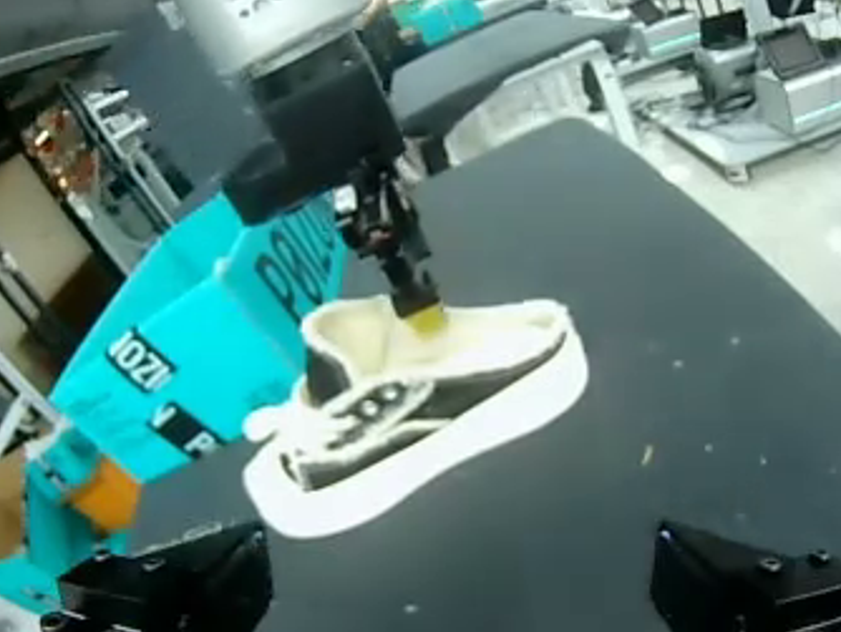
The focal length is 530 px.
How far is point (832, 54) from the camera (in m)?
1.453
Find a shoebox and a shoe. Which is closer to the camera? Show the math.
Shoebox: at (195, 346), depth ≈ 44.0 cm
Shoe: at (396, 401), depth ≈ 31.3 cm
Compare the depths: 31.3 < 44.0
Closer: shoe
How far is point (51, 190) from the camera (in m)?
2.704
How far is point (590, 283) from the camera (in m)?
0.436
